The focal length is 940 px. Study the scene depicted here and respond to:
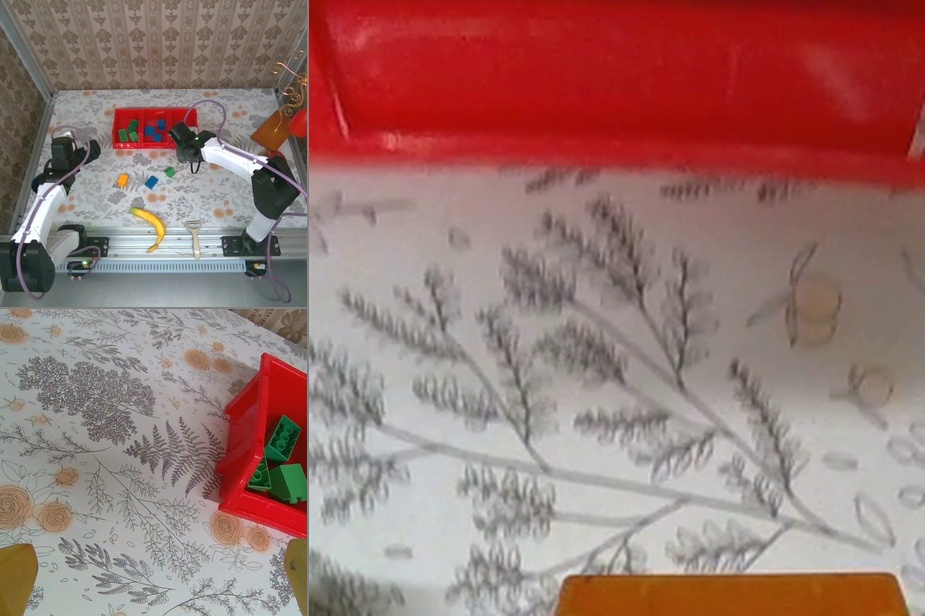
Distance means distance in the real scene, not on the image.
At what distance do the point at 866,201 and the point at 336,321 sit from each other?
10.4cm

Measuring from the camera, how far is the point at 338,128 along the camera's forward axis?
5.94 inches

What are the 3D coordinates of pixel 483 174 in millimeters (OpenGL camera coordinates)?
(-25, 25, -185)

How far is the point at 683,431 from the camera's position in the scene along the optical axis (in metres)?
0.18

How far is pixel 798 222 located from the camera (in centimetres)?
18.0

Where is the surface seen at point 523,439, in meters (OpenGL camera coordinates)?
(-0.017, -0.025, -0.181)

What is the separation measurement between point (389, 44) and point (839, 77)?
6.6 centimetres

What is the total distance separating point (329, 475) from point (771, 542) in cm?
8.5

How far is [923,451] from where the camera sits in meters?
0.17

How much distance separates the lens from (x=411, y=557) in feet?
0.59

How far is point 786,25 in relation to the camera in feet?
0.45

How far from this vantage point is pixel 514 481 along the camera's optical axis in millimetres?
180

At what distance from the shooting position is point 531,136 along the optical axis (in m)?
0.15

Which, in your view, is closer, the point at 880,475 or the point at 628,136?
the point at 628,136

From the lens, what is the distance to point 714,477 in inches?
6.99

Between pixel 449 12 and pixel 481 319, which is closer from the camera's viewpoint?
pixel 449 12

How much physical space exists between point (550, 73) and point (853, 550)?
102mm

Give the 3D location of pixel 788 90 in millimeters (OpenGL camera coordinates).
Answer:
(26, 33, -143)

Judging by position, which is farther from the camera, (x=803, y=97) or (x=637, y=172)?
(x=637, y=172)

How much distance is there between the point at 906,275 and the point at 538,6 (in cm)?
8.5

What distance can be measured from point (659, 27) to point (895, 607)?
3.47 inches
